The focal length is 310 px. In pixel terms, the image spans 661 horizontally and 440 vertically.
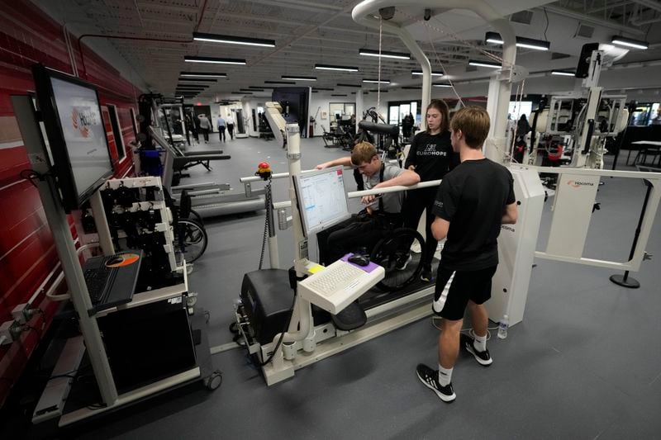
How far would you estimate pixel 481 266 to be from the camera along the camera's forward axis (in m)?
1.61

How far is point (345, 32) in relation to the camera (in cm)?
744

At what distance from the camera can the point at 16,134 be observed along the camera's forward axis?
6.57 feet

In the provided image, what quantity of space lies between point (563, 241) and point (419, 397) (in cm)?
189

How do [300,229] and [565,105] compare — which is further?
[565,105]

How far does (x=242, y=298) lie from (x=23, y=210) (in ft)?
5.00

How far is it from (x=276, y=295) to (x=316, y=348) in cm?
47

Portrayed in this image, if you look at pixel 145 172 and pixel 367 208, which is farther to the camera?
pixel 145 172

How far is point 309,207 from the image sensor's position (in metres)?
1.50

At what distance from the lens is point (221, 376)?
191 cm

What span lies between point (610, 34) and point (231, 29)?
29.7 ft

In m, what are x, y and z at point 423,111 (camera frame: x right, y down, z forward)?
(0.93, -1.08, 3.11)

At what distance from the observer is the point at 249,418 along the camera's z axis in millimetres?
1693

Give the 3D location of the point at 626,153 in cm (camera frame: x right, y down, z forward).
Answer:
(1155, -261, 1209)

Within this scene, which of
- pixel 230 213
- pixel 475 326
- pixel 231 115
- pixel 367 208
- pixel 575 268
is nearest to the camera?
pixel 475 326

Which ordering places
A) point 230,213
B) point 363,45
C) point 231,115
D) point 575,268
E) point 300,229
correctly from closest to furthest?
point 300,229 < point 575,268 < point 230,213 < point 363,45 < point 231,115

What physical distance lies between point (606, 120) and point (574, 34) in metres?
2.53

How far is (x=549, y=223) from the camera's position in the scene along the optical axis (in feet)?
15.2

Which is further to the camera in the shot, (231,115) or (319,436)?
(231,115)

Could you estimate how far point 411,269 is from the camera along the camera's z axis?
289 centimetres

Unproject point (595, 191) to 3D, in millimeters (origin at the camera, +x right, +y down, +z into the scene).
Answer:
(2094, -222, 2451)

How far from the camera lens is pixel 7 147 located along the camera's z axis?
1.88m

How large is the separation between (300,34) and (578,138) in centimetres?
606
